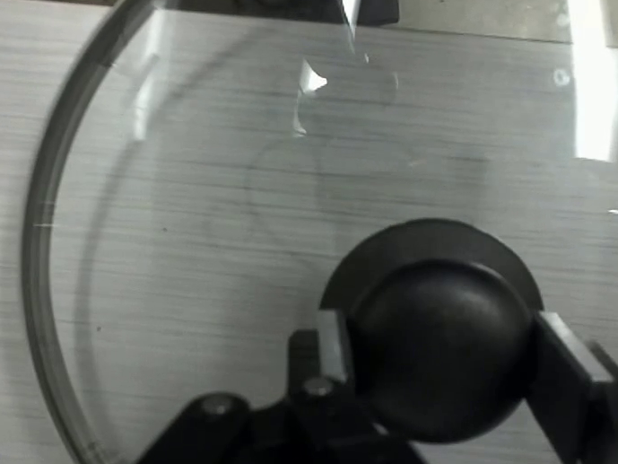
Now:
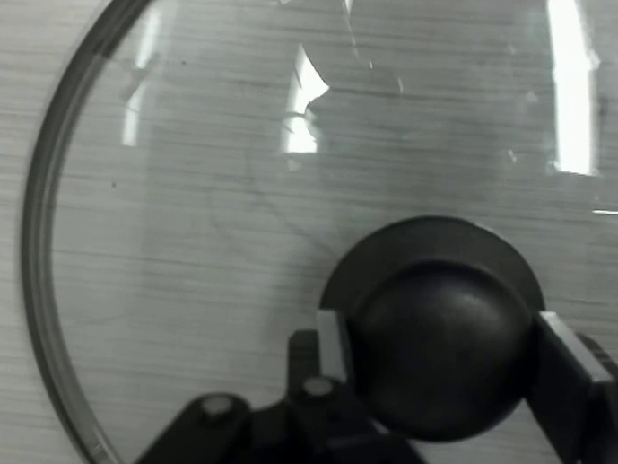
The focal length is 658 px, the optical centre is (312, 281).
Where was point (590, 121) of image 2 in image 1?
hidden
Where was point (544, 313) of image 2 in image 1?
on the gripper
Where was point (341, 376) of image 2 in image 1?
on the gripper
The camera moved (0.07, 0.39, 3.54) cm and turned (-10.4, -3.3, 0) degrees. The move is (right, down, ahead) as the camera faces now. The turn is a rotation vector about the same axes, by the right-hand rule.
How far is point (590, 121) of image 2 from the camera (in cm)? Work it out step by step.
Match in image 1: hidden, so can't triangulate
Depth by eye ≈ 19.1 cm
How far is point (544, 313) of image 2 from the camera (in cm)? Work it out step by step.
Match in image 1: it moves with the camera, so can't triangulate
Depth by eye ≈ 16.2 cm
